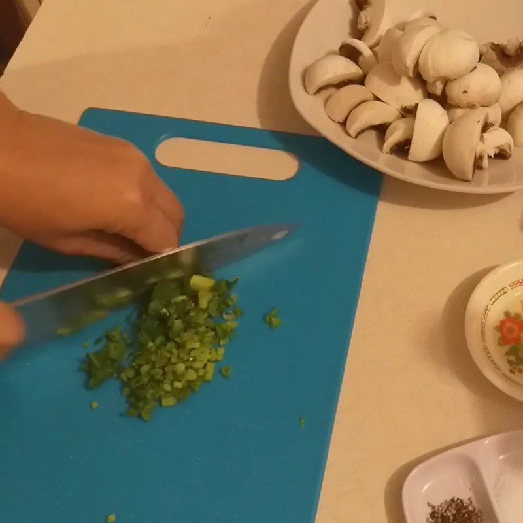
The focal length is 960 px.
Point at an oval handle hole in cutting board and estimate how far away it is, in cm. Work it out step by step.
Pixel: (227, 159)
Edge pixels: (157, 150), (298, 168)
Apparent span = √((298 - 157)² + (168 - 150)²) = 142 px
True span ≈ 10.5 cm
Distance = focal length × true span / apparent span = 960 × 10.5 / 142 = 71.0 cm
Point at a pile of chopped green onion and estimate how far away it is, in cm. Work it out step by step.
Pixel: (170, 344)
Edge pixels: (90, 387), (236, 280)
Apparent span = √((236 - 90)² + (387 - 280)²) = 181 px
True span ≈ 11.7 cm
Distance = focal length × true span / apparent span = 960 × 11.7 / 181 = 62.1 cm
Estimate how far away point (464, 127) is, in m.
0.618
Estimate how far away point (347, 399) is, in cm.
61.0
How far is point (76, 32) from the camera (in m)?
0.800
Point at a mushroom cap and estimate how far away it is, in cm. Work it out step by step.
Pixel: (464, 143)
Edge pixels: (455, 176), (474, 109)
Apparent span = √((474 - 455)² + (176 - 109)²) = 70 px
True span ≈ 4.5 cm
Distance = focal length × true span / apparent span = 960 × 4.5 / 70 = 61.7 cm
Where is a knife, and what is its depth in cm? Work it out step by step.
Pixel: (134, 281)
Edge pixels: (26, 322), (295, 226)
Apparent span = √((295 - 26)² + (322 - 226)²) = 286 px
True span ≈ 18.7 cm
Distance = focal length × true span / apparent span = 960 × 18.7 / 286 = 62.8 cm
